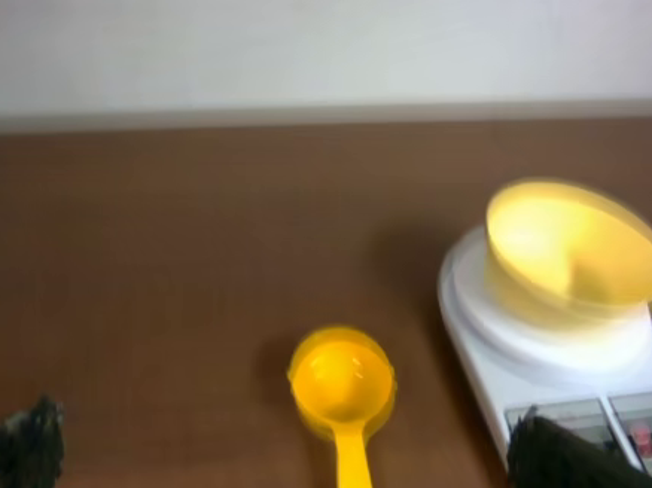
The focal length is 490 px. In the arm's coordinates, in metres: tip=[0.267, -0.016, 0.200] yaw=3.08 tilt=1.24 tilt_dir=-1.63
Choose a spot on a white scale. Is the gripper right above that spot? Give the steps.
White scale: at (609, 381)
Going straight down, the gripper lands: below the image
Offset right in the image ≈ 0.215 m
Offset up in the image ≈ 0.131 m
Image right, in the arm's axes = (cos(yaw), sin(yaw)) = (cos(3.08), sin(3.08)) = (-0.998, 0.062)
Image up, in the arm's axes = (-sin(yaw), cos(yaw)) = (-0.062, -0.998)
Move = offset right × image right + offset up × image up = 0.215 × (-0.998, 0.062) + 0.131 × (-0.062, -0.998) = (-0.223, -0.117) m
New position = tip + move = (0.267, -0.016) + (-0.223, -0.117) = (0.044, -0.133) m
Distance to move = √((-0.223)² + (-0.117)²) = 0.252 m
Lined up (within 0.02 m)? 0.252 ≥ 0.02, so no
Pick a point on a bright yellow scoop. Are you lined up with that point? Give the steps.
Bright yellow scoop: at (341, 369)
Going straight down, the gripper lands: below the image
Offset right in the image ≈ 0.036 m
Offset up in the image ≈ 0.138 m
Image right, in the arm's axes = (cos(yaw), sin(yaw)) = (cos(3.08), sin(3.08)) = (-0.998, 0.062)
Image up, in the arm's axes = (-sin(yaw), cos(yaw)) = (-0.062, -0.998)
Move = offset right × image right + offset up × image up = 0.036 × (-0.998, 0.062) + 0.138 × (-0.062, -0.998) = (-0.044, -0.135) m
New position = tip + move = (0.267, -0.016) + (-0.044, -0.135) = (0.223, -0.151) m
Distance to move = √((-0.044)² + (-0.135)²) = 0.142 m
Lined up (within 0.02 m)? 0.142 ≥ 0.02, so no
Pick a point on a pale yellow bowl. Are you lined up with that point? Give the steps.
Pale yellow bowl: at (576, 249)
Going straight down, the gripper lands: below the image
Offset right in the image ≈ 0.223 m
Offset up in the image ≈ 0.233 m
Image right, in the arm's axes = (cos(yaw), sin(yaw)) = (cos(3.08), sin(3.08)) = (-0.998, 0.062)
Image up, in the arm's axes = (-sin(yaw), cos(yaw)) = (-0.062, -0.998)
Move = offset right × image right + offset up × image up = 0.223 × (-0.998, 0.062) + 0.233 × (-0.062, -0.998) = (-0.237, -0.219) m
New position = tip + move = (0.267, -0.016) + (-0.237, -0.219) = (0.030, -0.235) m
Distance to move = √((-0.237)² + (-0.219)²) = 0.323 m
Lined up (within 0.02 m)? 0.323 ≥ 0.02, so no
